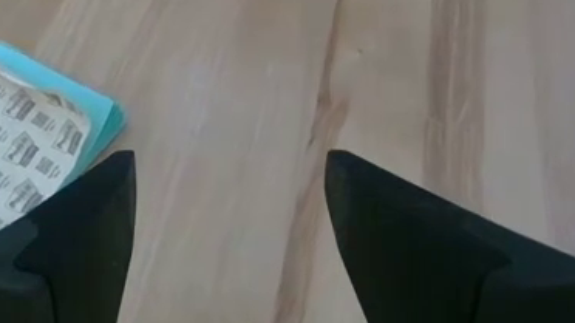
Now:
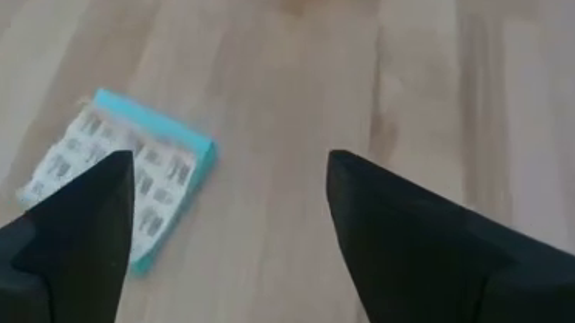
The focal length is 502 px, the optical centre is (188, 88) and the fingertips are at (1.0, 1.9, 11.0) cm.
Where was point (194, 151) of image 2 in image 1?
[90, 116]
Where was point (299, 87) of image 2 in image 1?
[237, 52]
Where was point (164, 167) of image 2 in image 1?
[54, 133]
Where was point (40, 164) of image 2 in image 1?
out of view
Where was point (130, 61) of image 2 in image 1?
[43, 15]
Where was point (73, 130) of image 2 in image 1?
out of view
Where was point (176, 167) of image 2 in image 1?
[68, 134]
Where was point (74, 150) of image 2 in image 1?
out of view
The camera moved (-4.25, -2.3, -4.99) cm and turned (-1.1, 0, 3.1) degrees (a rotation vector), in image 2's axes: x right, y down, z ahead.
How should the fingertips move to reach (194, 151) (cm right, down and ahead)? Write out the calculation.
Match in image 1: (90, 116)
Lens distortion: small
Corrected for the turn = (90, 116) rotated by (1.1, 0, -3.1) degrees = (91, 112)
Shift in x = 91 - 194 = -103 px
Pixels from centre = 91 - 188 = -97 px
Depth = (focal length * move right - pixels from centre * move ahead) / shift = (502 * (-4.25) - (-97) * (-4.99)) / (-103) = (-2133.5 - 484.03) / (-103) = -2617.53 / (-103) = 25.4 cm
Right of the camera = (x - centre x) * depth / focal length = (194 - 188) * 25.4 / 502 = 0.3 cm
Down from the camera = (y - centre y) * depth / focal length = (151 - 88) * 25.4 / 502 = 3.2 cm
From the fingertips = (right, down, depth) - fingertips = (0.3, 3.2, 25.4) - (1.0, 1.9, 11.0) = (-0.7, 1.3, 14.4) cm
Between the fingers? no
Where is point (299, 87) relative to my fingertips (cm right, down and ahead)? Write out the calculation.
Match in image 1: (237, 52)
Lens distortion: small
Corrected for the turn = (237, 52) rotated by (1.1, 0, -3.1) degrees = (235, 40)
Shift in x = 235 - 299 = -64 px
Pixels from centre = 235 - 188 = 47 px
Depth = (focal length * move right - pixels from centre * move ahead) / shift = (502 * (-4.25) - 47 * (-4.99)) / (-64) = (-2133.5 - (-234.53)) / (-64) = -1898.97 / (-64) = 29.7 cm
Right of the camera = (x - centre x) * depth / focal length = (299 - 188) * 29.7 / 502 = 6.6 cm
Down from the camera = (y - centre y) * depth / focal length = (87 - 88) * 29.7 / 502 = -0.1 cm
From the fingertips = (right, down, depth) - fingertips = (6.6, -0.1, 29.7) - (1.0, 1.9, 11.0) = (5.6, -2.0, 18.7) cm
Between the fingers? no
